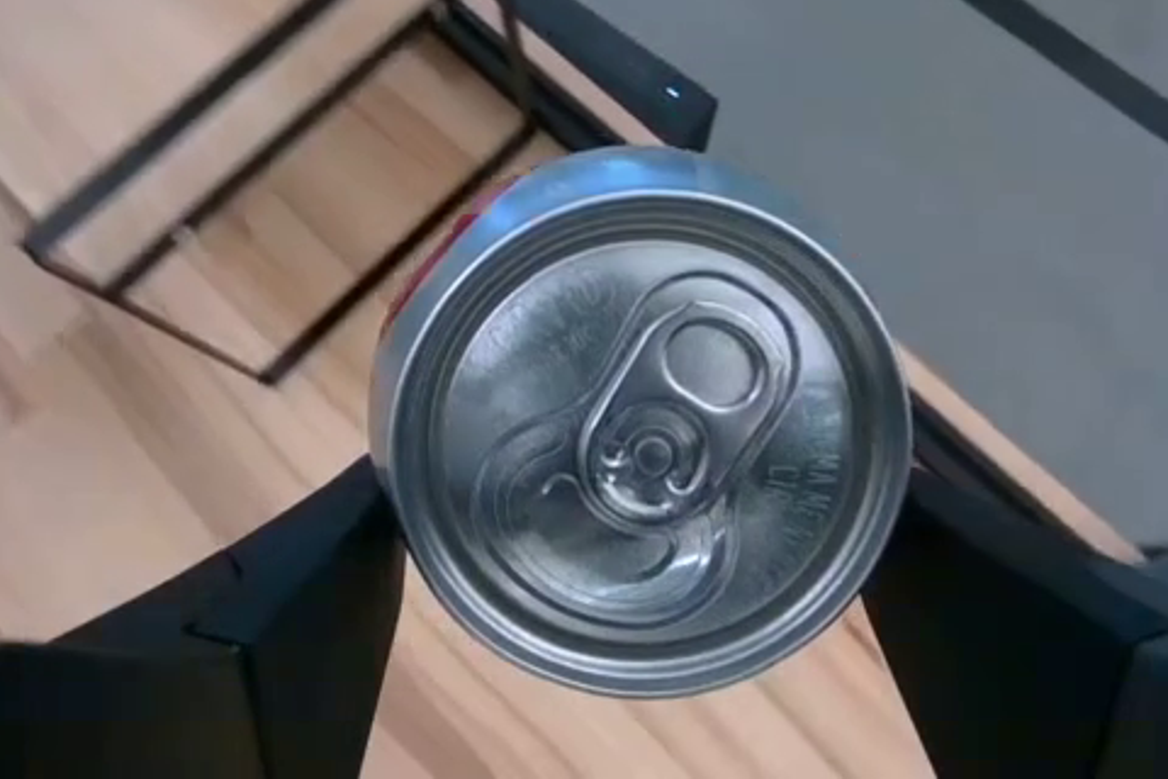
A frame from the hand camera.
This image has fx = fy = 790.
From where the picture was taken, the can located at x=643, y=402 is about 3.4 inches away.
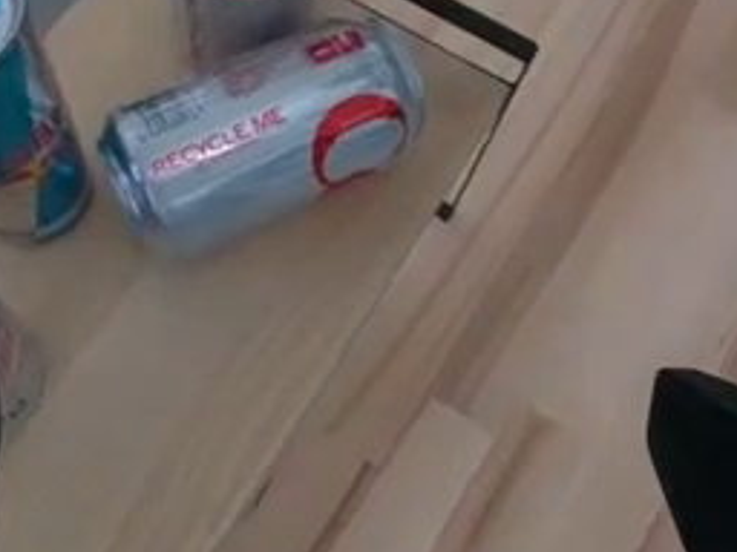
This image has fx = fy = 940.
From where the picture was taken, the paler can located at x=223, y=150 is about 13.6 inches away.
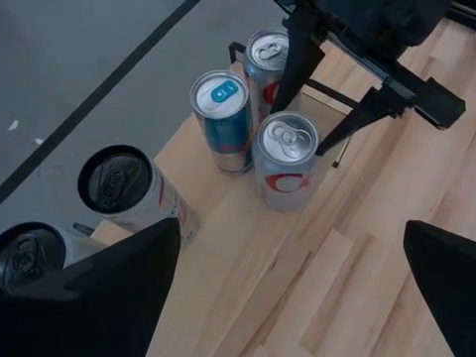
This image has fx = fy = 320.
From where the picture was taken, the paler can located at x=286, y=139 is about 11.6 inches away.
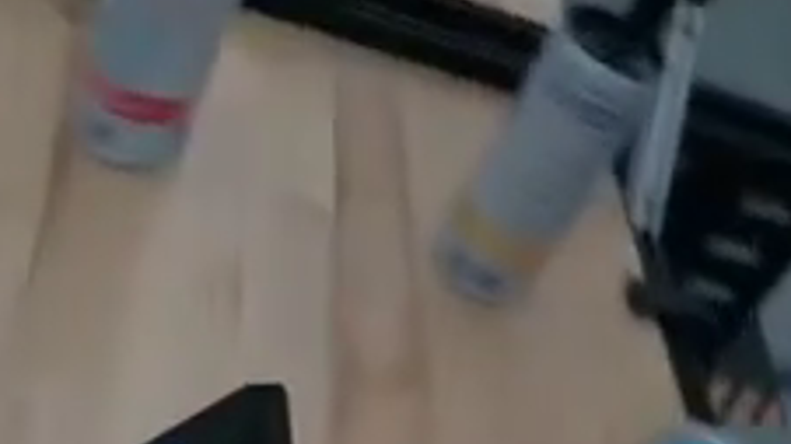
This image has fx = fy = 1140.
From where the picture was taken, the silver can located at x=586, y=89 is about 20.3 inches away.
